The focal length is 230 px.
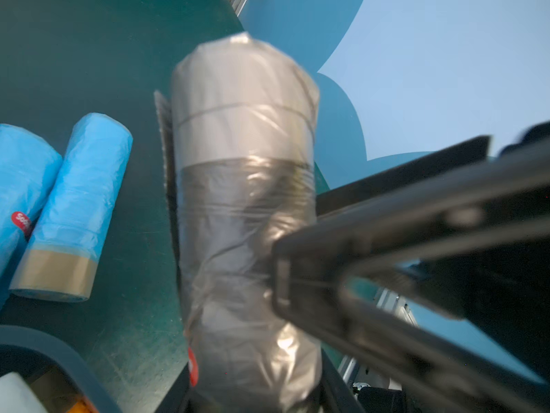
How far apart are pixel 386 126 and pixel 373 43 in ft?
0.417

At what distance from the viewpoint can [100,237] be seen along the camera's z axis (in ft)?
0.557

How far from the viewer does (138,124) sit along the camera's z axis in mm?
266

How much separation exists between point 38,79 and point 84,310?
0.213m

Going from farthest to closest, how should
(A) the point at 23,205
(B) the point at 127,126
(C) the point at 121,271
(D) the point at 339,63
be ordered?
1. (D) the point at 339,63
2. (B) the point at 127,126
3. (C) the point at 121,271
4. (A) the point at 23,205

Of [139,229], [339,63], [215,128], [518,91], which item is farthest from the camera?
[339,63]

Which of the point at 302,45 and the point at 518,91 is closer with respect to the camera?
the point at 518,91

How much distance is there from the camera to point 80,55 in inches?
9.86

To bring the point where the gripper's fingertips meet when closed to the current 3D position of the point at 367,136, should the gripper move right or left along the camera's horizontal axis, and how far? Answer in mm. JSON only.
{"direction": "right", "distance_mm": 181}

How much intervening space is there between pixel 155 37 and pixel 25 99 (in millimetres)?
208

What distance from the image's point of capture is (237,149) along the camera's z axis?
0.061 m

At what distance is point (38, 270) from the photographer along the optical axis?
0.445ft

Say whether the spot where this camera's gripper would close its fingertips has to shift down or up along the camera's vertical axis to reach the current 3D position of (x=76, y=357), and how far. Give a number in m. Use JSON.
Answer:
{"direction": "down", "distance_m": 0.020}

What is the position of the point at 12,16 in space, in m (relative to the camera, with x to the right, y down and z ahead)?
(-0.261, -0.178, 0.218)

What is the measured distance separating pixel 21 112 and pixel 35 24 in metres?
0.108

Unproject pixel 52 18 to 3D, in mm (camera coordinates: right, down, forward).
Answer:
(-245, -193, 245)

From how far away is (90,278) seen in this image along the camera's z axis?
0.508 ft

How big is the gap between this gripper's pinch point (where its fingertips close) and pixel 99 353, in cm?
16.0

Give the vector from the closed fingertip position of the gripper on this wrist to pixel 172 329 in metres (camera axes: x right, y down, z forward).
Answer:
(-0.090, 0.055, 0.116)

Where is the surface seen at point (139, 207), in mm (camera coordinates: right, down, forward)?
(-142, 2, 229)

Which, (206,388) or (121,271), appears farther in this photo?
(121,271)

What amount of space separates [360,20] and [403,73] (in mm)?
108

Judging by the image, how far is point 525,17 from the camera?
0.331 meters

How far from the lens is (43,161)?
0.526 ft

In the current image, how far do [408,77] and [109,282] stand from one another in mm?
490

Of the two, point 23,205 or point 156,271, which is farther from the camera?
point 156,271

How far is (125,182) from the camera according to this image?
0.229m
